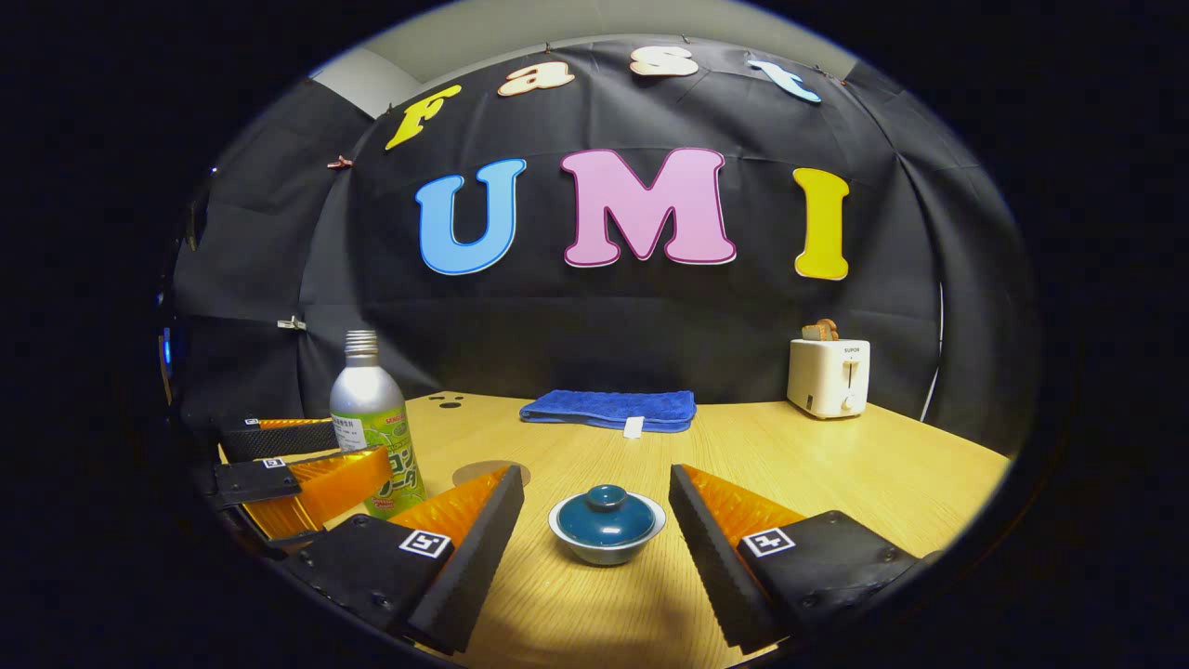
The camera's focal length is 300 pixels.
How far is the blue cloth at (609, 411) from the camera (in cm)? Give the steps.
Real size ≈ 36.2 cm
Edge pixels: (520, 410), (695, 412)
Size in pixels = √((695 − 520)² + (412 − 410)²) = 175 px
Depth = focal length × real size / size in pixels = 300 × 36.2 / 175 = 62.1 cm
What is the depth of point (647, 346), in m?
0.680
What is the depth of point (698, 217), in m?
0.567
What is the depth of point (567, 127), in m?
0.555
